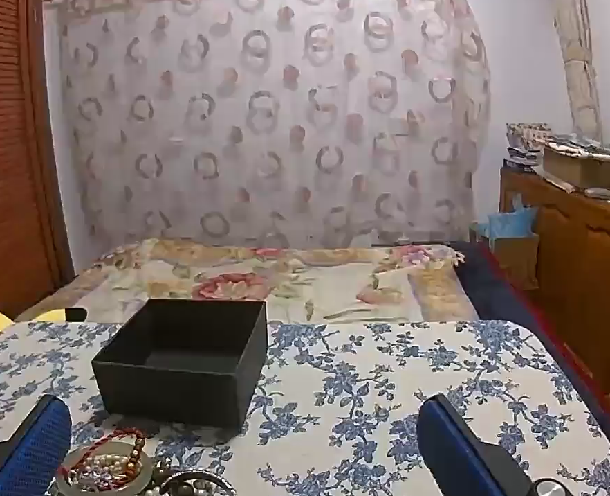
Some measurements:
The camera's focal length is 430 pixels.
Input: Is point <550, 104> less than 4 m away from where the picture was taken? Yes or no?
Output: Yes.
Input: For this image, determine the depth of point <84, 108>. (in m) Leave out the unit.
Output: 2.074
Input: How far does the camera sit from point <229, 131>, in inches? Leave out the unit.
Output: 84.7
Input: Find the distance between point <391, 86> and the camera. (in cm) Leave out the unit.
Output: 207.8
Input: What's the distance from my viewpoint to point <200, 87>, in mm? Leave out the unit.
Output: 2080
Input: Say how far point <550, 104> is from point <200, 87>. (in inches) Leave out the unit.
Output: 76.7
